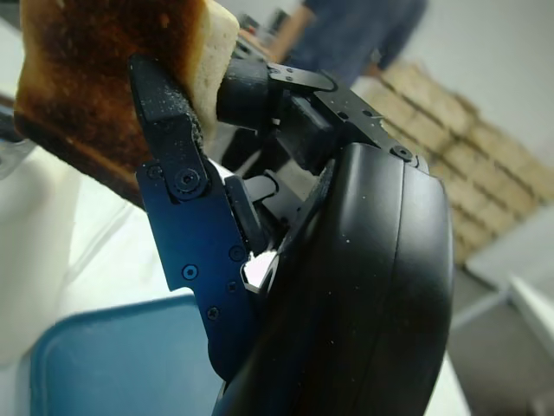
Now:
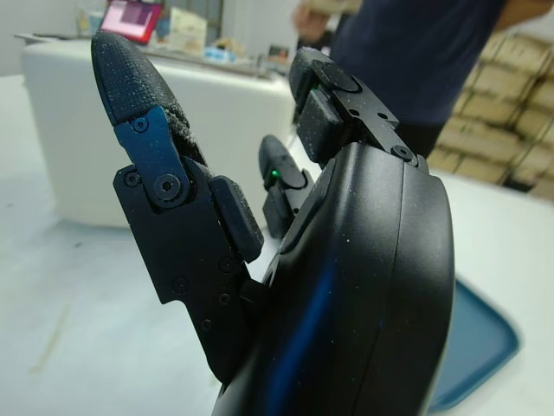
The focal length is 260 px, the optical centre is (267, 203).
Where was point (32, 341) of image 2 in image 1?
out of view
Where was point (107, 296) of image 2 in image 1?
out of view
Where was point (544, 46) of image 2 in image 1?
[468, 111]
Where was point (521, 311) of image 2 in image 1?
out of view
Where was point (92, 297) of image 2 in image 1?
out of view
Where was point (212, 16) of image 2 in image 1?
out of view
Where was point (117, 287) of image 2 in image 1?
out of view
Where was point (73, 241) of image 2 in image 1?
out of view
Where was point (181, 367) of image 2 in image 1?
out of view
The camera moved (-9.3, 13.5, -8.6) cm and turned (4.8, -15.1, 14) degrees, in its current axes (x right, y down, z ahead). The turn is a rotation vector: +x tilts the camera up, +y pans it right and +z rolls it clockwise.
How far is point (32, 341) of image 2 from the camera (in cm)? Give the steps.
Match in image 1: out of view, so can't triangulate
Estimated depth ≈ 19.1 cm
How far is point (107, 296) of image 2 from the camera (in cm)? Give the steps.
Match in image 1: out of view, so can't triangulate
Estimated depth ≈ 23.1 cm
